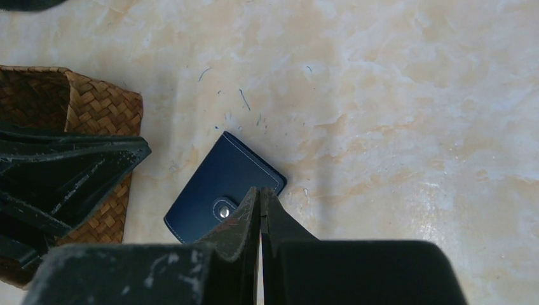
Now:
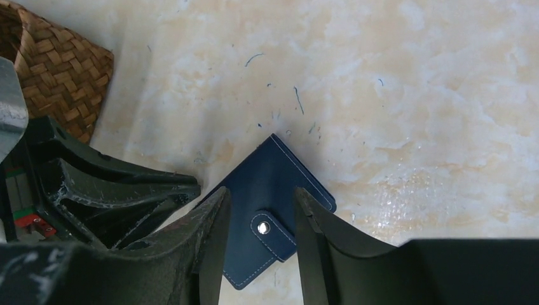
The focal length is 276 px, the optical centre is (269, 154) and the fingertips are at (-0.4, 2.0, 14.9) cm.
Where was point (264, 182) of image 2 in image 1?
[222, 173]
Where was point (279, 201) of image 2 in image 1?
[235, 187]
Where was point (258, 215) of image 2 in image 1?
[218, 202]
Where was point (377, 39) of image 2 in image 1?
[300, 33]
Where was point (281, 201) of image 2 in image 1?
[237, 187]
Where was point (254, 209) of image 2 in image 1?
[215, 196]
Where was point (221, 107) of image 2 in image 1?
[184, 119]
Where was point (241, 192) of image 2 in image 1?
[204, 184]
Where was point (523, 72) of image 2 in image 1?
[429, 32]
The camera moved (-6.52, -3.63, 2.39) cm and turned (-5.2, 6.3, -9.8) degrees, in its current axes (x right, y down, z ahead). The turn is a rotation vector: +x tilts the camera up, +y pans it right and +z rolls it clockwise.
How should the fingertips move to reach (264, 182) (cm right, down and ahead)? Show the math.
In image 1: (222, 173)
Lens distortion: small
Without the rotation = (222, 173) rotated by (5.2, -6.3, 9.8) degrees = (190, 137)
Shift in x = 190 - 264 = -74 px
Pixels from centre = 190 - 269 = -79 px
Depth = (focal length × move right - pixels from centre × move ahead) / shift = (276 × (-6.52) - (-79) × 2.39) / (-74) = (-1799.52 - (-188.81)) / (-74) = -1610.71 / (-74) = 21.8 cm
Right of the camera = (x - centre x) × depth / focal length = (264 - 269) × 21.8 / 276 = -0.4 cm
Down from the camera = (y - centre y) × depth / focal length = (182 - 154) × 21.8 / 276 = 2.2 cm
From the fingertips = (right, down, depth) - fingertips = (-0.4, 2.2, 21.8) - (-0.4, 2.0, 14.9) = (0.0, 0.2, 6.9) cm
Between the fingers? no
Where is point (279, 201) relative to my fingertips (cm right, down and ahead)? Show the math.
In image 1: (235, 187)
Lens distortion: small
Without the rotation = (235, 187) rotated by (5.2, -6.3, 9.8) degrees = (201, 153)
Shift in x = 201 - 279 = -78 px
Pixels from centre = 201 - 269 = -68 px
Depth = (focal length × move right - pixels from centre × move ahead) / shift = (276 × (-6.52) - (-68) × 2.39) / (-78) = (-1799.52 - (-162.52)) / (-78) = -1637 / (-78) = 21.0 cm
Right of the camera = (x - centre x) × depth / focal length = (279 - 269) × 21.0 / 276 = 0.8 cm
Down from the camera = (y - centre y) × depth / focal length = (201 - 154) × 21.0 / 276 = 3.6 cm
From the fingertips = (right, down, depth) - fingertips = (0.8, 3.6, 21.0) - (-0.4, 2.0, 14.9) = (1.2, 1.6, 6.1) cm
Between the fingers? no
